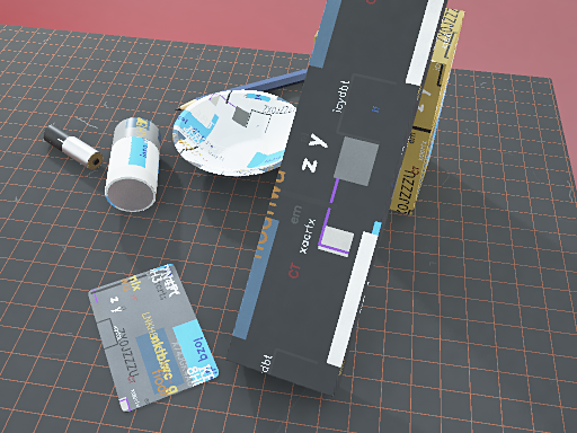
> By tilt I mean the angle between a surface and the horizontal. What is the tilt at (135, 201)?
90 deg.
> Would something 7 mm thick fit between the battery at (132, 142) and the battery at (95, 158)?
Yes.
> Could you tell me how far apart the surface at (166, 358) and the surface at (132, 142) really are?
154 mm.
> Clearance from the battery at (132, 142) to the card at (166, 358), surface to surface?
49 mm.
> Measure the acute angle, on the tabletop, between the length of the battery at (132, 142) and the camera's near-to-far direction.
6 deg.
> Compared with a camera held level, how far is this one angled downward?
47 deg.
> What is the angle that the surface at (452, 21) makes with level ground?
1 deg.
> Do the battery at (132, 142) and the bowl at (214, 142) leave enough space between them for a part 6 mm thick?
Yes.
